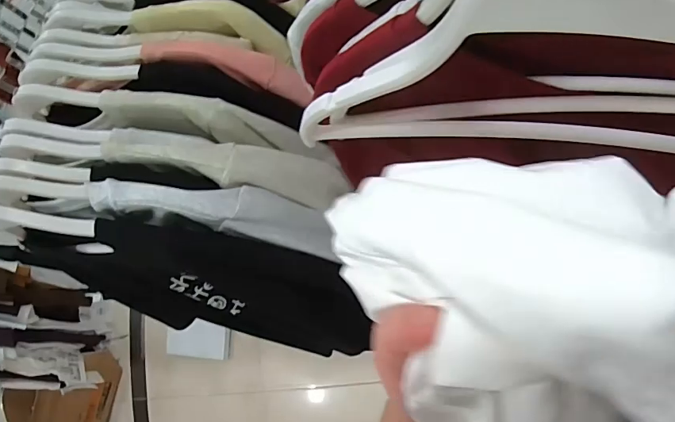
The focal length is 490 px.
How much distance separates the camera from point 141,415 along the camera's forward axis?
1.98m

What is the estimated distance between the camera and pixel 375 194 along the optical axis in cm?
22.7

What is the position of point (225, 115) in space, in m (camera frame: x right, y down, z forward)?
(-0.104, -0.087, 0.429)

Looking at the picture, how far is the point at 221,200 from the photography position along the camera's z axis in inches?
14.99

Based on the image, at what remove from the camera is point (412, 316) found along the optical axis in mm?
215

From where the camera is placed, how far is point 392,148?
38.3 cm

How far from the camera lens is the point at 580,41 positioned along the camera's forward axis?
20.5cm

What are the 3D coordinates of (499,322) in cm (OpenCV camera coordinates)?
(6.2, 4.3, 17.7)

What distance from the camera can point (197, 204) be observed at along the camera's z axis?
0.37 meters

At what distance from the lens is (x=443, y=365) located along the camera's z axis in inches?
7.96

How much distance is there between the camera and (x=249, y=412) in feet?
5.44
